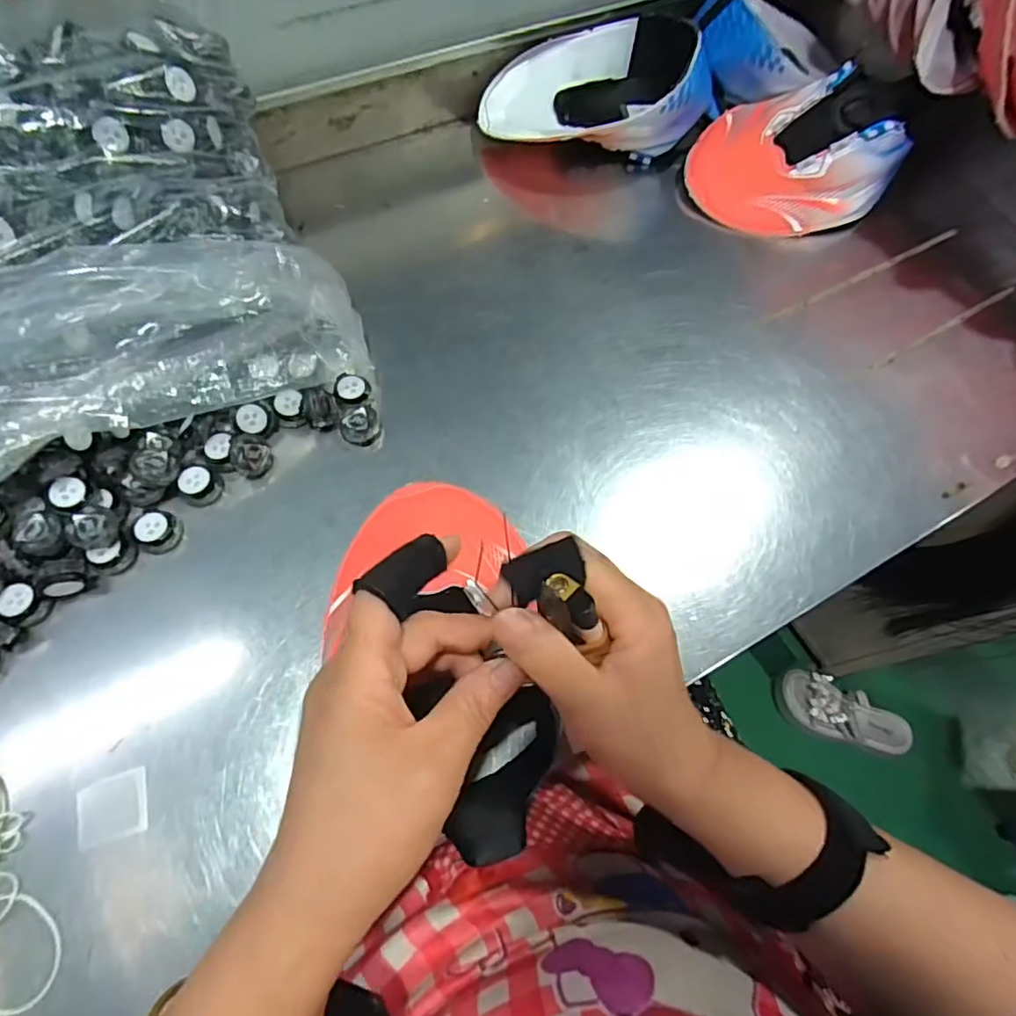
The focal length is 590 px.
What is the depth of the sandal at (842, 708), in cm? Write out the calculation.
Opposite edges: (774, 684), (911, 747)
True size ≈ 28.1 cm
Size in pixels = √((911 − 774)² + (747 − 684)²) = 151 px
Depth = focal length × true size ÷ size in pixels = 590 × 28.1 ÷ 151 = 109.8 cm
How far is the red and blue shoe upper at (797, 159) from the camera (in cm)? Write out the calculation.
Opposite edges: (693, 205), (903, 121)
True size ≈ 20.2 cm
Size in pixels = √((903 − 693)² + (205 − 121)²) = 226 px
Depth = focal length × true size ÷ size in pixels = 590 × 20.2 ÷ 226 = 52.7 cm
